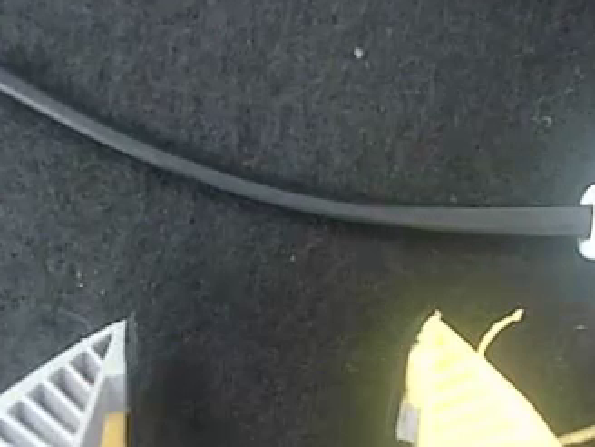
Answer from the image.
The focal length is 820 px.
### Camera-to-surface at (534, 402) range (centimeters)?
Approximately 13.8 centimeters.

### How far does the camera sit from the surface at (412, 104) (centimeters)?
Roughly 13.7 centimeters.

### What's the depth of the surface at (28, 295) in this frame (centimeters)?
It's 12.8 centimeters away.

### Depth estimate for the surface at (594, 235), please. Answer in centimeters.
Roughly 13.1 centimeters.

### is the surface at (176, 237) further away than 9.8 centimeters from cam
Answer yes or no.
Yes.

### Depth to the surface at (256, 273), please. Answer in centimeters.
13.3 centimeters or so.

